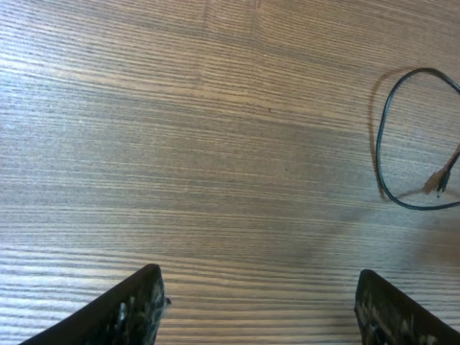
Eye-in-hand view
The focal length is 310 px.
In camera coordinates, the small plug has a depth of 303 millimetres.
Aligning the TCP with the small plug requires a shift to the right.
